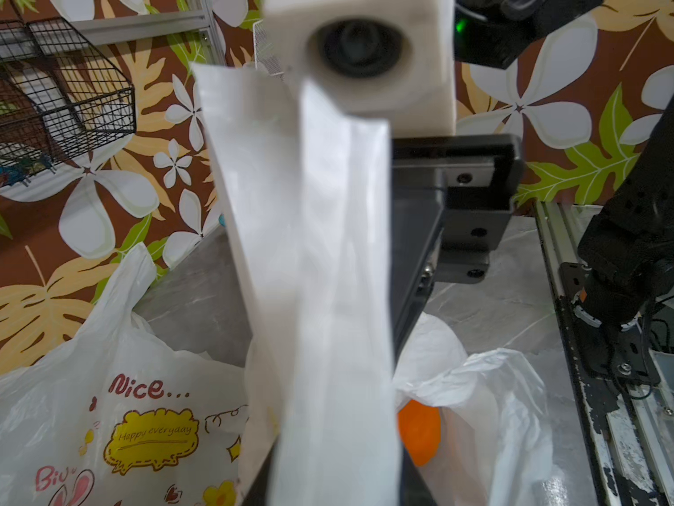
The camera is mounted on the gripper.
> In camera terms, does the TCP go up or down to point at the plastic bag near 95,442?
Down
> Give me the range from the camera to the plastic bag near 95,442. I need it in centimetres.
~34.8 centimeters
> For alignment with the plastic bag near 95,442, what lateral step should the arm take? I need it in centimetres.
Left 27.9 centimeters
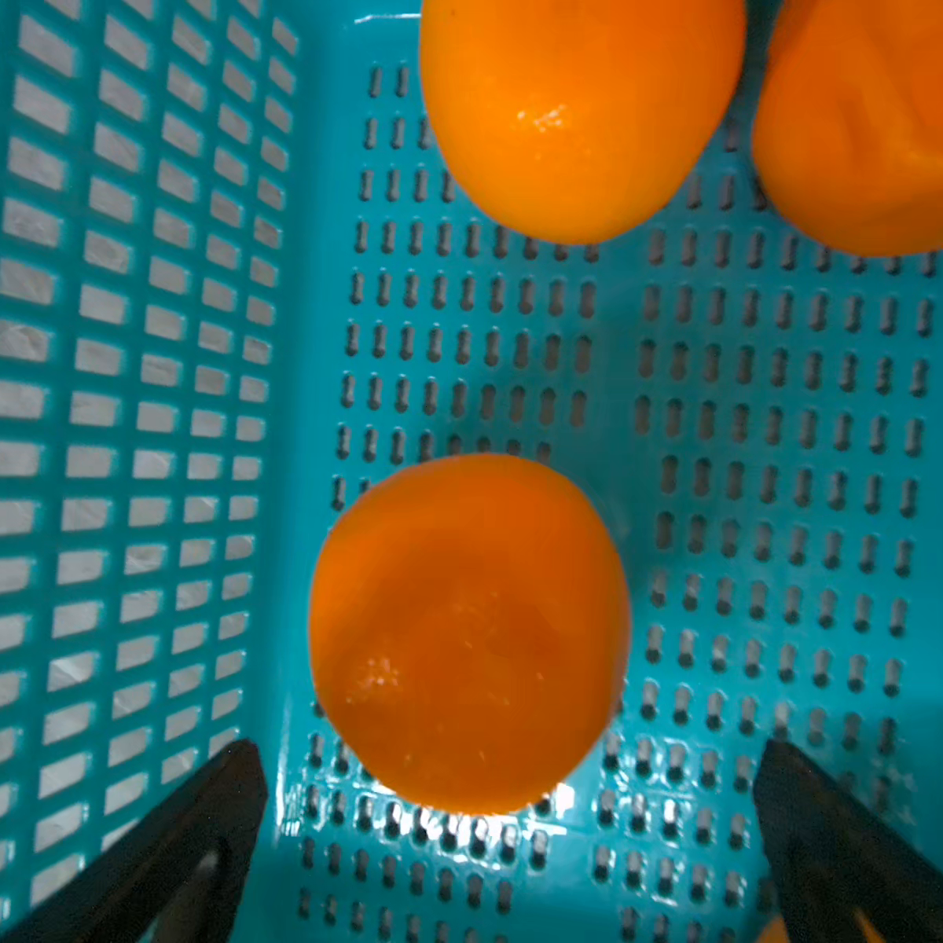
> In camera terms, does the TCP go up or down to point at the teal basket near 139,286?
Up
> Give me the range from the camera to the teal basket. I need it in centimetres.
~12.1 centimeters
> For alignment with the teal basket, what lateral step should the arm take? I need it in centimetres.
Left 8.5 centimeters
